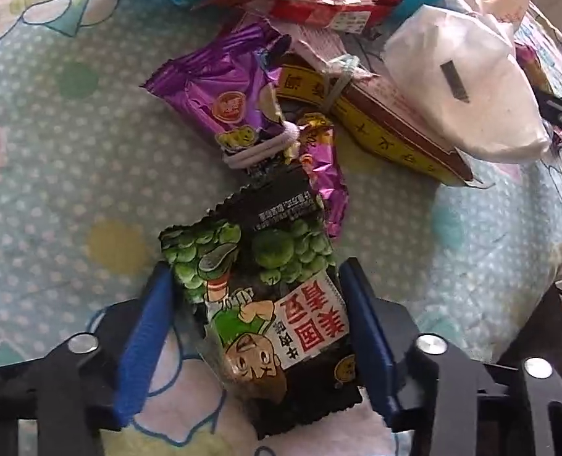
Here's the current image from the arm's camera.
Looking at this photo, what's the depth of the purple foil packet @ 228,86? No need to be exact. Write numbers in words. Eleven centimetres
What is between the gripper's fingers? A black and green snack packet
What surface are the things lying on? They are on a pale blue cloth or cover with white dots and colored patterns.
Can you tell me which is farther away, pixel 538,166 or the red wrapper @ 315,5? Pixel 538,166
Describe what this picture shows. A two-fingered gripper is positioned around a dark snack packet with green peas and a cartoon face on it, with other colorful wrapped packets lying nearby on a patterned cloth.
